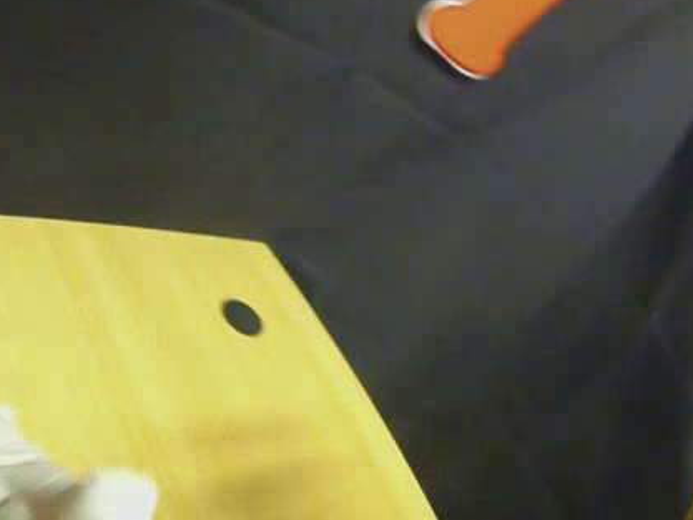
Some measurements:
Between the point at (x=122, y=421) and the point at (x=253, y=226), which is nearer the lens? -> point at (x=122, y=421)
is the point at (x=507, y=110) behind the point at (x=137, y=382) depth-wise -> yes
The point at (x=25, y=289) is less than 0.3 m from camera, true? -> no
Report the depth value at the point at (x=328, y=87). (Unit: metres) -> 0.519
